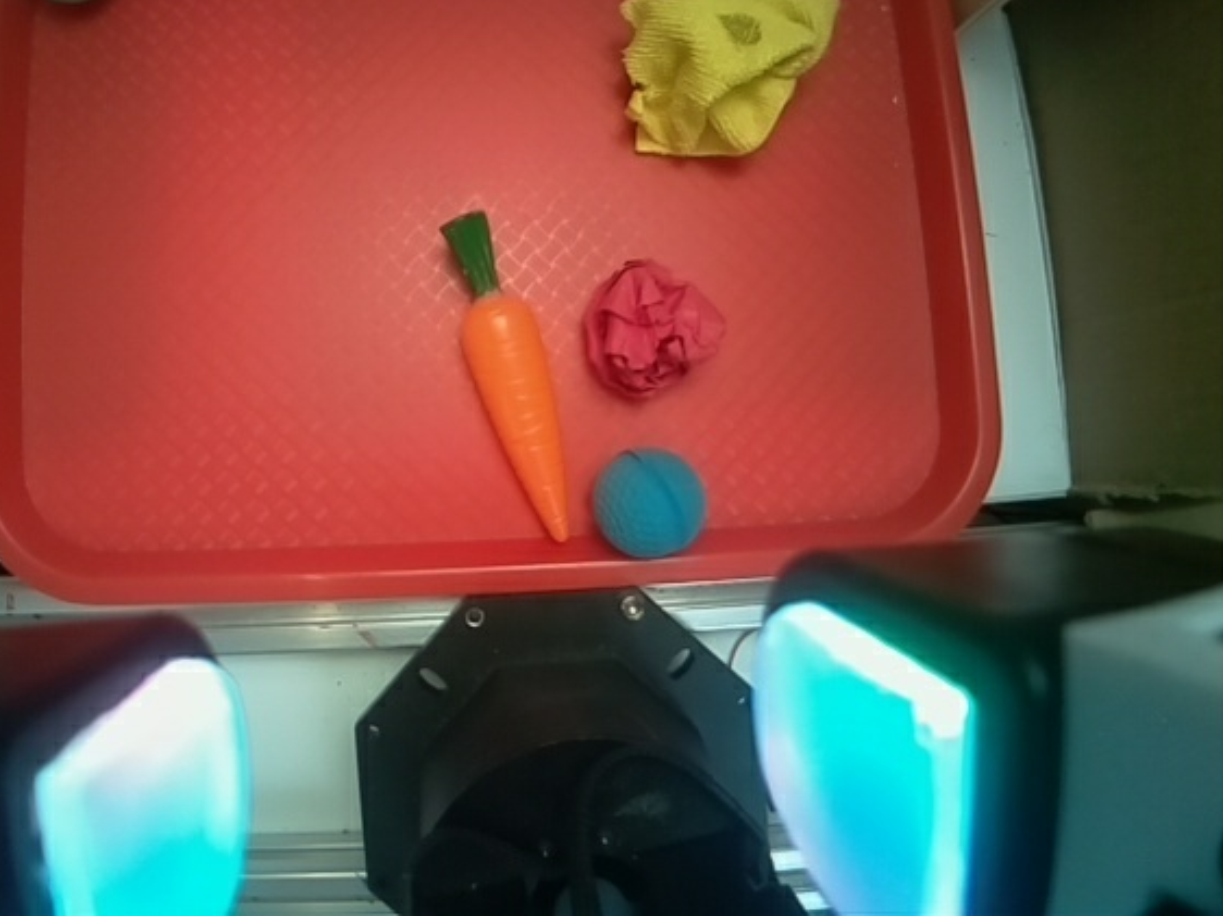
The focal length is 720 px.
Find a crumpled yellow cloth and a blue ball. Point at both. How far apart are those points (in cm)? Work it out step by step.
Crumpled yellow cloth: pixel (727, 53), depth ≈ 24.8 cm
Blue ball: pixel (649, 503), depth ≈ 25.3 cm
Difference in the image plane ≈ 16.1 cm
Depth difference = 25.3 - 24.8 = 0.5 cm
Distance = √(difference in the image plane² + depth difference²) = √(16.1² + 0.5²) = 16.1 cm
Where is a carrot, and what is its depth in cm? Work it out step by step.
Pixel: (516, 379)
Edges: (470, 215), (550, 538)
Size in pixels = √((550 - 470)² + (538 - 215)²) = 333 px
True size ≈ 12.3 cm
Depth = focal length · true size / size in pixels = 720 · 12.3 / 333 = 26.6 cm
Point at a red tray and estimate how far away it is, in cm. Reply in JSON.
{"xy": [238, 264], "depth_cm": 28.3}
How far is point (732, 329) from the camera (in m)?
0.289
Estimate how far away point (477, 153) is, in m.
0.290
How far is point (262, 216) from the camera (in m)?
0.285
